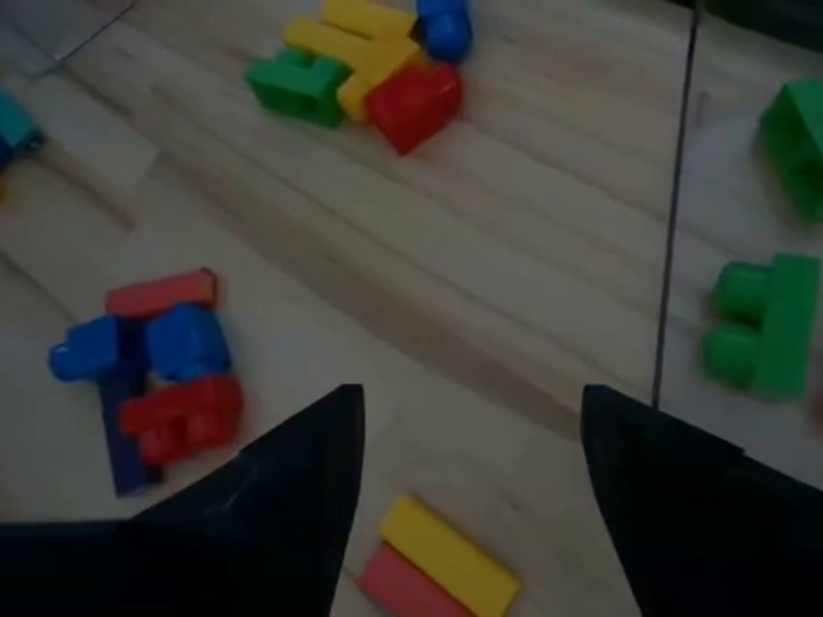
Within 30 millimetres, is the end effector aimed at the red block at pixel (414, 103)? Nope.
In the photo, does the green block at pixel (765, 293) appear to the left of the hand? Nope.
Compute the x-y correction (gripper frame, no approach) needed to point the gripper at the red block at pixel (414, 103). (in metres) Shift 0.018 metres left and 0.056 metres up.
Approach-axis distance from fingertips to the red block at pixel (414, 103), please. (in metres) About 0.264 metres, forward only.
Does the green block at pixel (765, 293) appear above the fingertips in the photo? Yep.
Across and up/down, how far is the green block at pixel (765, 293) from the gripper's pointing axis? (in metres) Go 0.148 metres right and 0.027 metres down.
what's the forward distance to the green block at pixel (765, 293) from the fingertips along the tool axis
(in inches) 5.9 inches.
